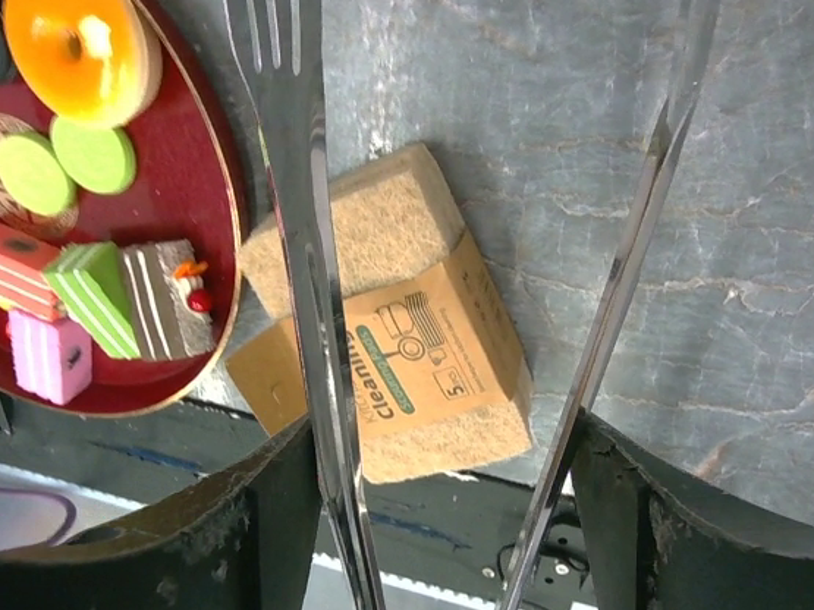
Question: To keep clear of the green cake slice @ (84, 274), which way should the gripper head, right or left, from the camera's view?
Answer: Right.

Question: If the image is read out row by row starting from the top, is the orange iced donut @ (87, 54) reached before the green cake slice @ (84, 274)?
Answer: Yes.

